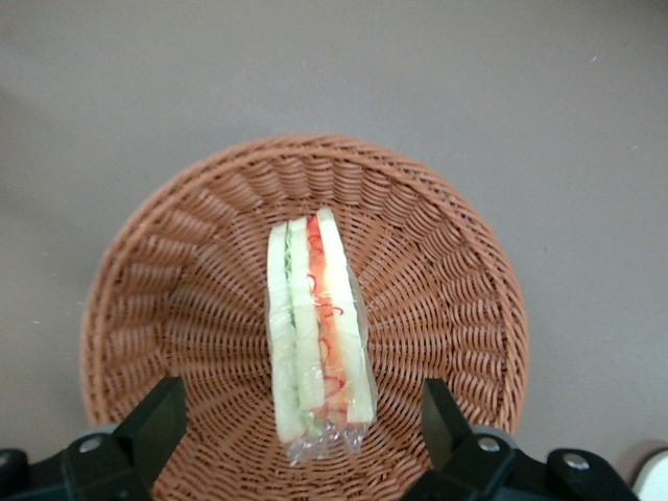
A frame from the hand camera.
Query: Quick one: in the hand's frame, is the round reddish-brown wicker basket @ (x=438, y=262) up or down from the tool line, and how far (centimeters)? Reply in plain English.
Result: In gripper coordinates, the vertical correction needed to align with the round reddish-brown wicker basket @ (x=438, y=262) is 2.4 centimeters up.
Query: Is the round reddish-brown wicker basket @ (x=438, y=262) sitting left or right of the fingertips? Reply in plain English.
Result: From the hand's current position, the round reddish-brown wicker basket @ (x=438, y=262) is to the right.
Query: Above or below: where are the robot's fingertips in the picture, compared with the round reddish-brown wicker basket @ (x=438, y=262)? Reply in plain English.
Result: In the picture, the robot's fingertips are below the round reddish-brown wicker basket @ (x=438, y=262).
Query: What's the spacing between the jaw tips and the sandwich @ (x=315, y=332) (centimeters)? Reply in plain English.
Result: The gap from the gripper tips to the sandwich @ (x=315, y=332) is around 5.7 centimeters.
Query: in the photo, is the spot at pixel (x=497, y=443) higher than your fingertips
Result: No.
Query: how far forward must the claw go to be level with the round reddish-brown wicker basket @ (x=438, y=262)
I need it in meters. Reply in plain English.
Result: The forward distance from the fingertips along the tool axis to the round reddish-brown wicker basket @ (x=438, y=262) is 0.146 meters.
